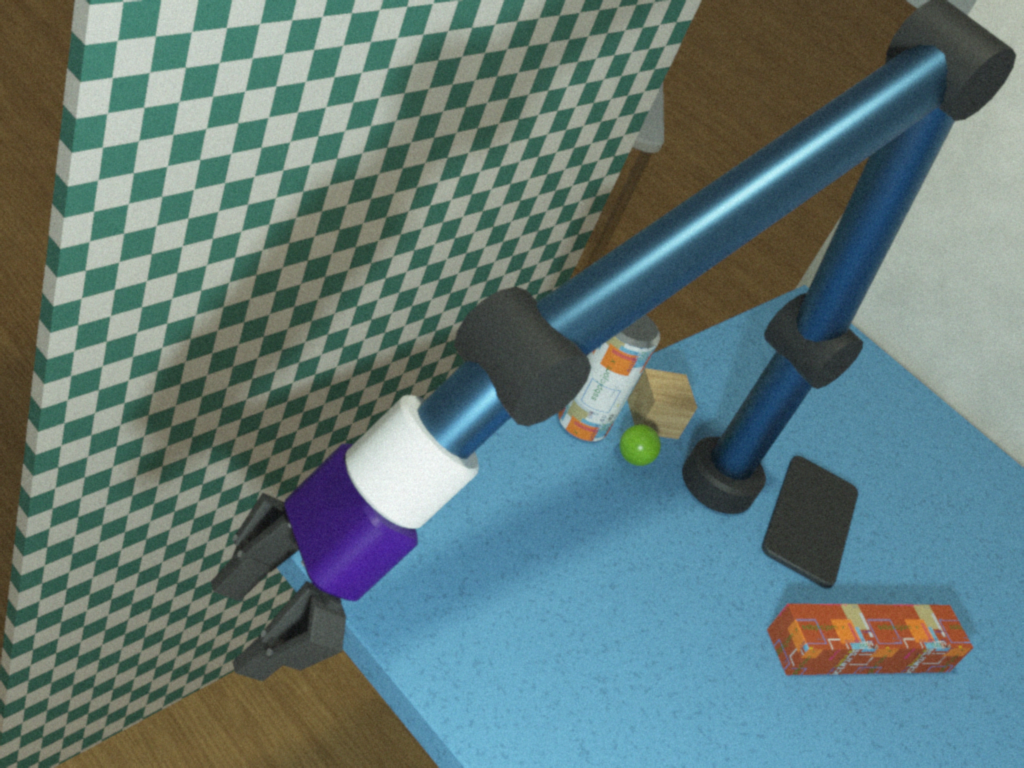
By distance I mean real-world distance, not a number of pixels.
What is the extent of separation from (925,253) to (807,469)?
339 millimetres

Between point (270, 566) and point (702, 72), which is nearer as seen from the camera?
point (270, 566)

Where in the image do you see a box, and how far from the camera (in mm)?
[868,639], 1071 mm

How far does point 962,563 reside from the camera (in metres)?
1.254

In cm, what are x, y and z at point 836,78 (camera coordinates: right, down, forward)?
(119.4, -112.4, 455.1)

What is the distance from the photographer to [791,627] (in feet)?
3.486

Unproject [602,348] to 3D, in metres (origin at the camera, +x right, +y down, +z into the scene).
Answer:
(0.082, -0.032, 1.128)

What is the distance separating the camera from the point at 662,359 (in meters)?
1.332

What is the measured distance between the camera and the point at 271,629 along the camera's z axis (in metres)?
0.775

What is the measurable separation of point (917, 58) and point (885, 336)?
2.339 feet

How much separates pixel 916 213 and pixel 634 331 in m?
0.491

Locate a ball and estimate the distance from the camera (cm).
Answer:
(640,445), 116.8 cm

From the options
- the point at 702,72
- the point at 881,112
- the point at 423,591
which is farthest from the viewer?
the point at 702,72

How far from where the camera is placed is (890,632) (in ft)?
3.564

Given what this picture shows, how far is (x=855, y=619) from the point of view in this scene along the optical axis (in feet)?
3.554

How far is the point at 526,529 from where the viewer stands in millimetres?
1087

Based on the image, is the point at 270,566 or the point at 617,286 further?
the point at 270,566

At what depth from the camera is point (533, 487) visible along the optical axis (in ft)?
3.698

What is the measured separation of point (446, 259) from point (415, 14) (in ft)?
1.346
